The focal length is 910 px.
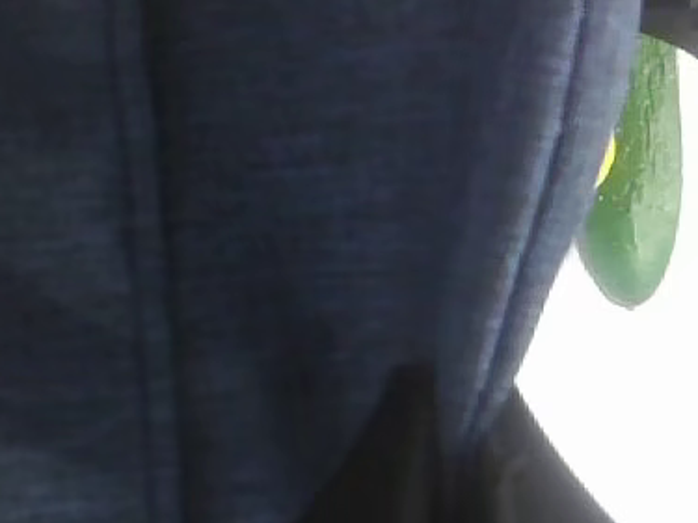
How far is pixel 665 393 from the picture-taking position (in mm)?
410

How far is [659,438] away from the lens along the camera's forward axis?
16.24 inches

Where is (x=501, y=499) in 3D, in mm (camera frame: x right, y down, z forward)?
(14, 22, 86)

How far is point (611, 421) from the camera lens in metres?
0.40

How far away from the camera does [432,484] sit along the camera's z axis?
9.3 cm

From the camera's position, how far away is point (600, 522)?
3.24 inches

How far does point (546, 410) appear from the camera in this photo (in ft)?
1.23

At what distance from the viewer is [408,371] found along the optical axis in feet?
0.38

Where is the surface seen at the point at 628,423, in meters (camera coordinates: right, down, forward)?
(0.123, 0.071, 0.402)

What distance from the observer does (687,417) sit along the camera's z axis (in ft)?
1.38

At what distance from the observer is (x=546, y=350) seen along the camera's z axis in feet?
1.22

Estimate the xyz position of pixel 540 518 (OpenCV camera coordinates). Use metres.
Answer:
(0.017, 0.023, 0.082)
